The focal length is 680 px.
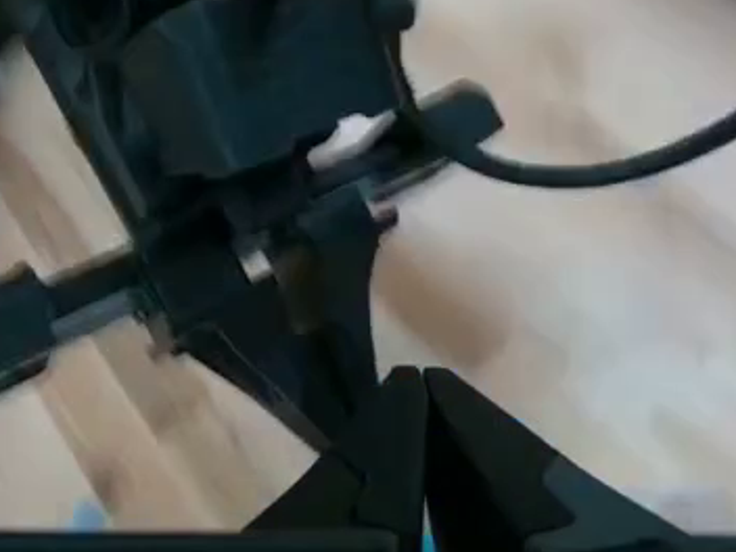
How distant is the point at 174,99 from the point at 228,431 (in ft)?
0.732

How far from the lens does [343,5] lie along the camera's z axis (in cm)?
14.0

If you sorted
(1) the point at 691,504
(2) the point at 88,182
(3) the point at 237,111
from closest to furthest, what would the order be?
(3) the point at 237,111 < (1) the point at 691,504 < (2) the point at 88,182

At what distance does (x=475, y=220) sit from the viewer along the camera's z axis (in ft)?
1.077

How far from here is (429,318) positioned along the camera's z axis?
321 millimetres

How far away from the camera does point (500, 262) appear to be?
31.9cm

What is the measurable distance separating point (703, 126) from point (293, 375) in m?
0.233

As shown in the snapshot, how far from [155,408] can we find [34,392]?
0.080m

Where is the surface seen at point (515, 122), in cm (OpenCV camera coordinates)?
(7.3, -7.6, 33.7)

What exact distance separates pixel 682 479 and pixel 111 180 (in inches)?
9.48

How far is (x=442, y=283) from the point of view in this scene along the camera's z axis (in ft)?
1.064

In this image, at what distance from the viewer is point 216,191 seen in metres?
0.177

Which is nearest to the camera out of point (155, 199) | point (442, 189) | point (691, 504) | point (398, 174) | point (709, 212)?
point (155, 199)

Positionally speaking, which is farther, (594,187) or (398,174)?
(594,187)

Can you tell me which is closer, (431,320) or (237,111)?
(237,111)

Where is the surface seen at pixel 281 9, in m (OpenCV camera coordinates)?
(-0.017, -0.053, 0.134)

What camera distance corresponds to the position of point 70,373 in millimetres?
369

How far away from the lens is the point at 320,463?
7.3 centimetres

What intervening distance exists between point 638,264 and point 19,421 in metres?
0.331

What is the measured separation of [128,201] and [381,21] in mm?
81

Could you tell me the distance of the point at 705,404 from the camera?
0.278 m

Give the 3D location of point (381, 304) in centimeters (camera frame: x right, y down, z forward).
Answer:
(0.6, 1.4, 33.0)

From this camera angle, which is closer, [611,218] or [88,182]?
[611,218]
